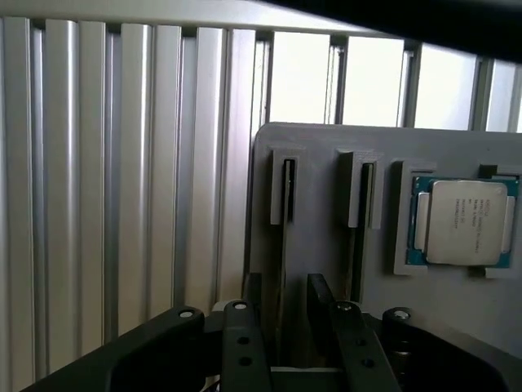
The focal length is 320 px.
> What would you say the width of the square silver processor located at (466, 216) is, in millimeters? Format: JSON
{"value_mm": 39}
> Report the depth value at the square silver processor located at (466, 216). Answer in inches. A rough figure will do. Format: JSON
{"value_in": 6}
